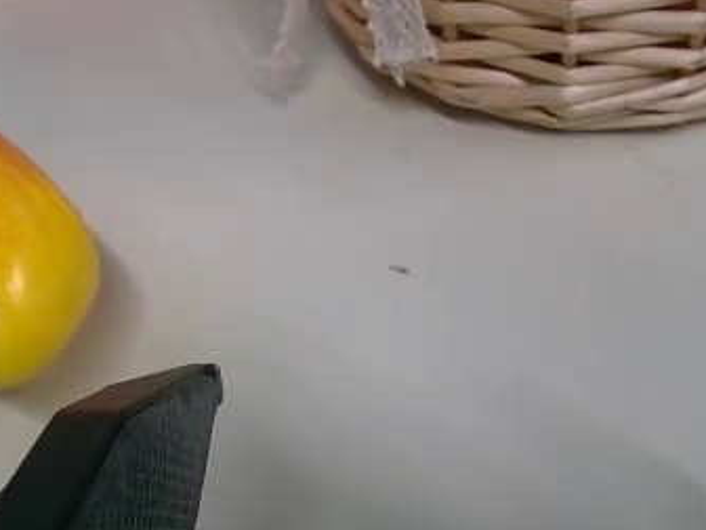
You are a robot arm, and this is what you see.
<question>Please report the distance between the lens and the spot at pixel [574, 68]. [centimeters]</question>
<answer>23.1 cm</answer>
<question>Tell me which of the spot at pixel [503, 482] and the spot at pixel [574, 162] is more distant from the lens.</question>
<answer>The spot at pixel [574, 162]</answer>
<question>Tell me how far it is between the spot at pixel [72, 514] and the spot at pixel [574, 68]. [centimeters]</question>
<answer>19.9 cm</answer>
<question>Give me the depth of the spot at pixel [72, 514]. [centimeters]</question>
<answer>6.7 cm</answer>
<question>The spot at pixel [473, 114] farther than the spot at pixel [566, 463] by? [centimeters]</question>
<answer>9.8 cm</answer>
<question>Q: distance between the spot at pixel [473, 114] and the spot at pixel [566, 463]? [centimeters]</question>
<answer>12.9 cm</answer>
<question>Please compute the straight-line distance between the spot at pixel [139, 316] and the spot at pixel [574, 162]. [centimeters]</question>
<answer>12.3 cm</answer>
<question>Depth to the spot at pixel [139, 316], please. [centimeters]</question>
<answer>20.4 cm</answer>
